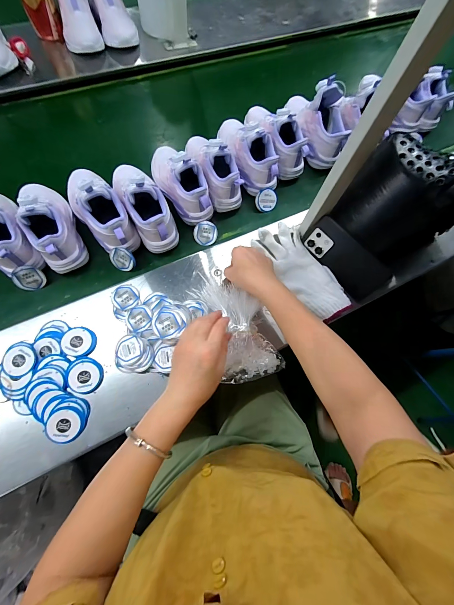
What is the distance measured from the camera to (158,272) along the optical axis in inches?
19.71

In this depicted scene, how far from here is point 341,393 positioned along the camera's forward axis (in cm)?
32.1

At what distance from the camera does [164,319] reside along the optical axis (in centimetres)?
42.5

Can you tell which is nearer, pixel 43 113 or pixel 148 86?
pixel 43 113

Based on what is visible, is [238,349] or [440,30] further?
[238,349]

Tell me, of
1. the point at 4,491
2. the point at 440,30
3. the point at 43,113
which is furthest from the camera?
the point at 43,113

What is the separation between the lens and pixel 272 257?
0.514 meters

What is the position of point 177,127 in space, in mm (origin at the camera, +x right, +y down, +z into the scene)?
(-124, -447, 663)

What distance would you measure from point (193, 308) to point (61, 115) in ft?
2.013

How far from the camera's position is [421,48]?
0.793ft

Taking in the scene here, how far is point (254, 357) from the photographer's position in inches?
16.98

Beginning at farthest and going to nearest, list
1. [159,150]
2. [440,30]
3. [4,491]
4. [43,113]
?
[43,113] → [159,150] → [4,491] → [440,30]

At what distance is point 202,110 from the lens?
67.1cm

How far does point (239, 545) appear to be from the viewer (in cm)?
25.8

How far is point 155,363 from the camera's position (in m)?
0.423

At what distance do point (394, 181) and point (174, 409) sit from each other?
0.464m

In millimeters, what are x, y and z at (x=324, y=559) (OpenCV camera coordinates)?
(79, 207, 213)

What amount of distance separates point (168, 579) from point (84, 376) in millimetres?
277

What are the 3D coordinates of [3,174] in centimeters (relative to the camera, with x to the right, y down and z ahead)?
(-64.5, -37.3, 75.8)

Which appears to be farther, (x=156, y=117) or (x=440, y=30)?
(x=156, y=117)

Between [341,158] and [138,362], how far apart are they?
17.10 inches

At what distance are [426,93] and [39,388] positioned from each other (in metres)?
1.055

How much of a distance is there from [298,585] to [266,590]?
0.111 feet
